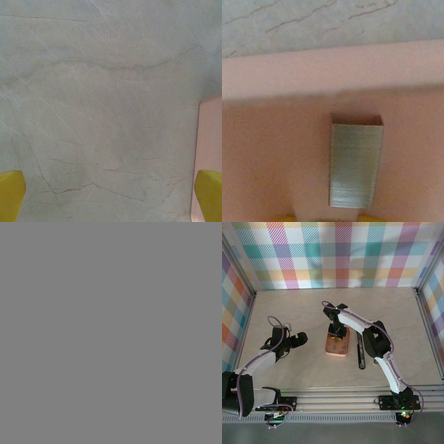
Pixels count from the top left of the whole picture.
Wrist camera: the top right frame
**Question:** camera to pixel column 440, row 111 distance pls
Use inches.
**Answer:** 2.9 inches

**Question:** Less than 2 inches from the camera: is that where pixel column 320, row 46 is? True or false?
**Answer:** false

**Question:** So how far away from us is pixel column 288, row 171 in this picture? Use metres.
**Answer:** 0.082 metres

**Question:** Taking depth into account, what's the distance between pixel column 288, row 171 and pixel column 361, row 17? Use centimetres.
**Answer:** 4.7 centimetres

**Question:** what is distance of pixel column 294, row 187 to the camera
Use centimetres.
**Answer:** 8.5 centimetres

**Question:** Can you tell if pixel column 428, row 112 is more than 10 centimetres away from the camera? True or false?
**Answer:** false

